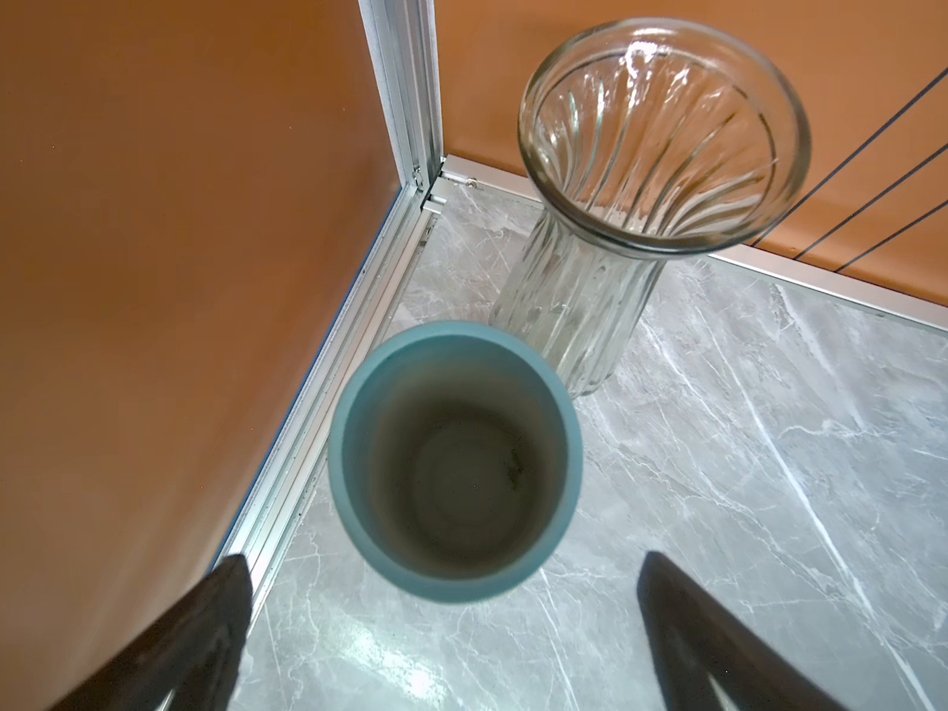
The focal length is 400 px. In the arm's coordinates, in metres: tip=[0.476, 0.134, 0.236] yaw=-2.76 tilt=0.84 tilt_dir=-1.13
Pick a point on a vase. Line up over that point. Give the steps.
Vase: pixel (668, 141)
Spot straight below the gripper: (444, 573)
Gap right in the image ≈ 0.097 m
Gap up in the image ≈ 0.152 m
Image right, in the arm's axes = (cos(yaw), sin(yaw)) = (cos(-2.76), sin(-2.76)) = (-0.928, -0.372)
Image up, in the arm's axes = (-sin(yaw), cos(yaw)) = (0.372, -0.928)
Move = gap right × image right + gap up × image up = 0.097 × (-0.928, -0.372) + 0.152 × (0.372, -0.928) = (-0.033, -0.177) m
Goal = tip + move = (0.476, 0.134) + (-0.033, -0.177) = (0.443, -0.043) m
Distance to move = √((-0.033)² + (-0.177)²) = 0.180 m
Lined up before moving (within 0.02 m)? 0.180 ≥ 0.02, so no
